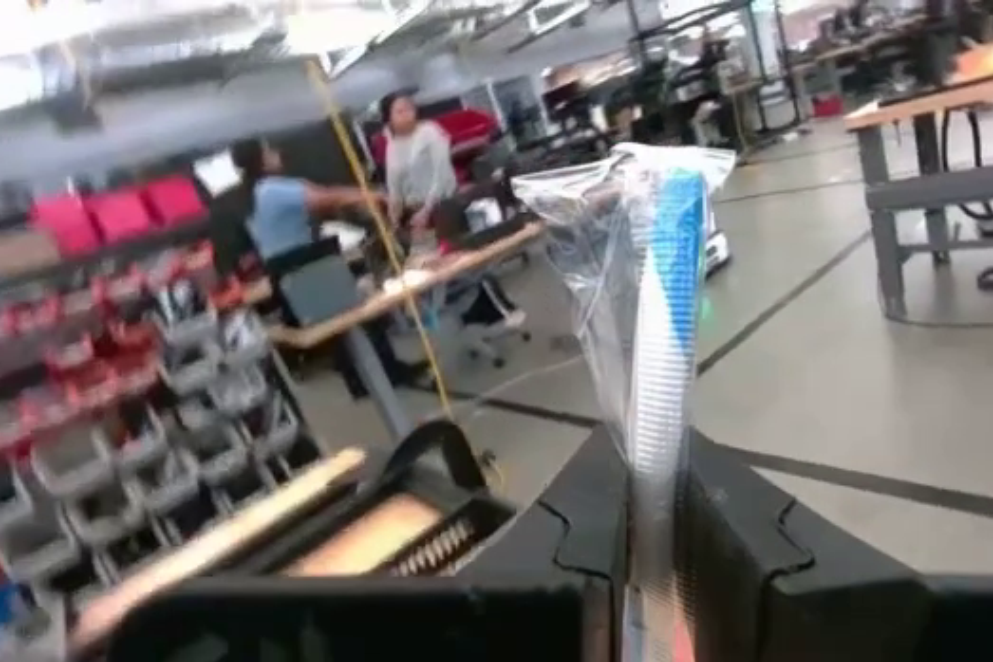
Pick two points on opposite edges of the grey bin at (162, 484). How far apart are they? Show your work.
True size ~ 14.9 cm
Edges: (155, 461), (177, 505)
Size in pixels = sqrt((177 - 155)**2 + (505 - 461)**2) = 49 px
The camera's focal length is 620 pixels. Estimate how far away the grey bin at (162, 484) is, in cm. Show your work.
Distance = focal length * true size / size in pixels = 620 * 14.9 / 49 = 188.5 cm
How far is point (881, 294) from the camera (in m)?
2.60
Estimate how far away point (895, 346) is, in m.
2.28
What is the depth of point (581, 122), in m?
4.21
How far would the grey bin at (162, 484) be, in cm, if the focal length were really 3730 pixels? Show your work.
Distance = focal length * true size / size in pixels = 3730 * 14.9 / 49 = 1134.2 cm
